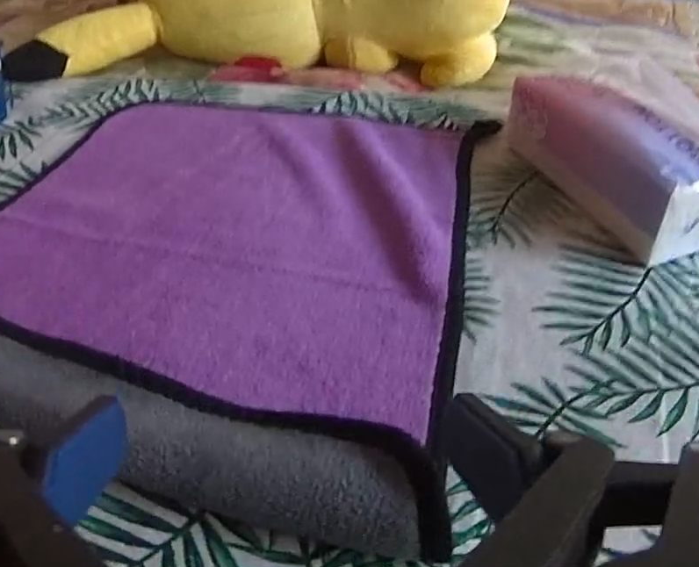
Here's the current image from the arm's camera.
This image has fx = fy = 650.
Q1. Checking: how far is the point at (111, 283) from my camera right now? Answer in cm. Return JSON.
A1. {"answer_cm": 32.0}

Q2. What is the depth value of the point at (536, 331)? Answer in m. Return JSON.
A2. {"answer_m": 0.305}

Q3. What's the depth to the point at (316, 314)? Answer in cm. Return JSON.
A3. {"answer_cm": 30.6}

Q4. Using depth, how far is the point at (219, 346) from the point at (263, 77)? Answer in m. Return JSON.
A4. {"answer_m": 0.367}

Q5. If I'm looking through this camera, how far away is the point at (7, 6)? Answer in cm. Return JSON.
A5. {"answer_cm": 76.1}

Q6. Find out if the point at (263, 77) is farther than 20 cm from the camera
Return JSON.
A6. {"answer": true}

